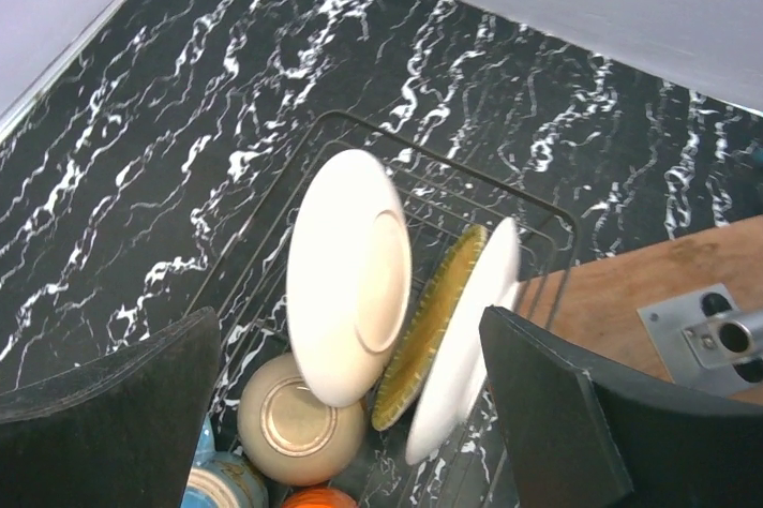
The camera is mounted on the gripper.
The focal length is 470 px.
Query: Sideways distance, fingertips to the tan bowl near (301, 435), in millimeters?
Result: 40 mm left to line up with the tan bowl near (301, 435).
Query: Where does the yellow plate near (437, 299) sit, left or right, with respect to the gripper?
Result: right
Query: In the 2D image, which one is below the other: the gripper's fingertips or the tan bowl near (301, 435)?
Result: The tan bowl near (301, 435) appears below the gripper's fingertips in the 2D image.
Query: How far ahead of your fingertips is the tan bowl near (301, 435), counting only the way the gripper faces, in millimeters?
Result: Looks like 41 mm.
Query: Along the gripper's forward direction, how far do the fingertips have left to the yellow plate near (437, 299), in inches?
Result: 6.1 in or so.
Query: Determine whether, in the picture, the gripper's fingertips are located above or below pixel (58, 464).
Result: The gripper's fingertips appear above pixel (58, 464) in the picture.
